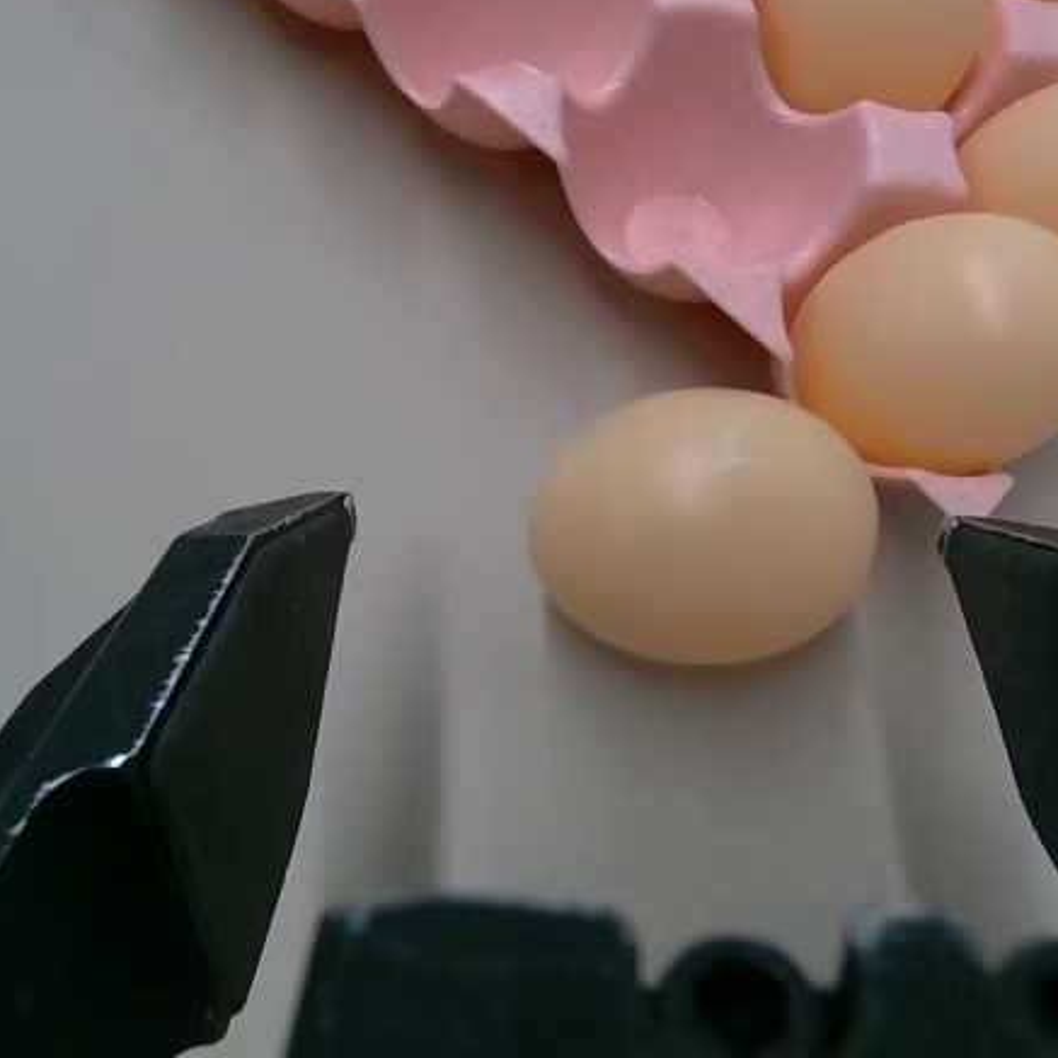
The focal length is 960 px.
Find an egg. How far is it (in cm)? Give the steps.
Pixel: (705, 519)
Edges: (531, 527), (875, 527)
Size in pixels = 875 − 531 = 344 px
Physical size ≈ 4.5 cm
Distance from the camera = focal length × physical size / size in pixels = 960 × 4.5 / 344 = 12.6 cm
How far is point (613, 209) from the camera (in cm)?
15.2
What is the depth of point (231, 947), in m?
0.066
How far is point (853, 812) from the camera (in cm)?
13.1
